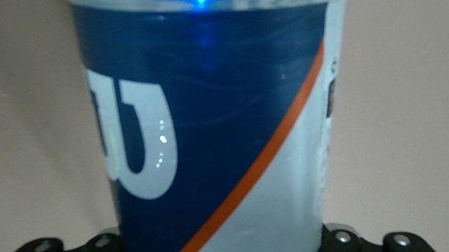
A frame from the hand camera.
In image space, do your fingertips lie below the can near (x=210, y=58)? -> yes
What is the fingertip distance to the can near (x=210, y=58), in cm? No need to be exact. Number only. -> 10
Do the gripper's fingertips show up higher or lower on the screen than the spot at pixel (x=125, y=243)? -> higher
